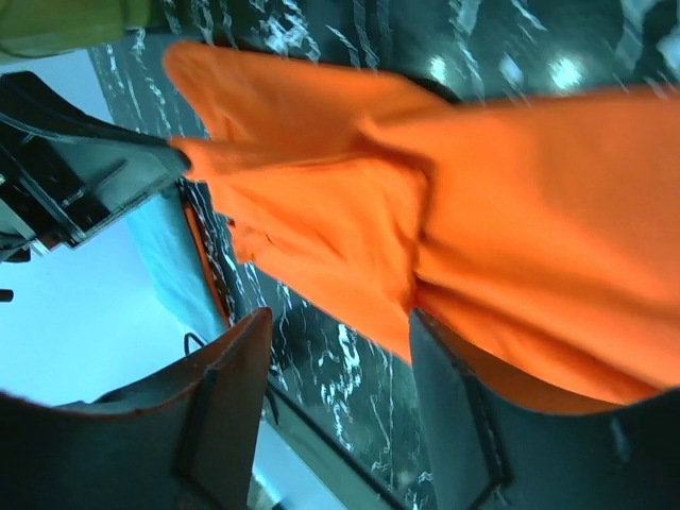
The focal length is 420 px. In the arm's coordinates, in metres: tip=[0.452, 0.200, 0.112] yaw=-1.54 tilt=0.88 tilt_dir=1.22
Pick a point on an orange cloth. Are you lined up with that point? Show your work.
Orange cloth: at (523, 223)
Spot straight below the gripper: (482, 228)
Offset right in the image ≈ 0.018 m
Offset up in the image ≈ 0.010 m
Image right, in the arm's axes = (cos(yaw), sin(yaw)) = (cos(-1.54), sin(-1.54)) = (0.031, -1.000)
Image up, in the arm's axes = (-sin(yaw), cos(yaw)) = (1.000, 0.031)
Move = offset right · image right + offset up · image up = 0.018 · (0.031, -1.000) + 0.010 · (1.000, 0.031) = (0.011, -0.018) m
New position = tip + move = (0.452, 0.200) + (0.011, -0.018) = (0.463, 0.182) m
Length of the move = √(0.011² + (-0.018)²) = 0.021 m
Lined up (within 0.02 m)? 0.021 ≥ 0.02, so no
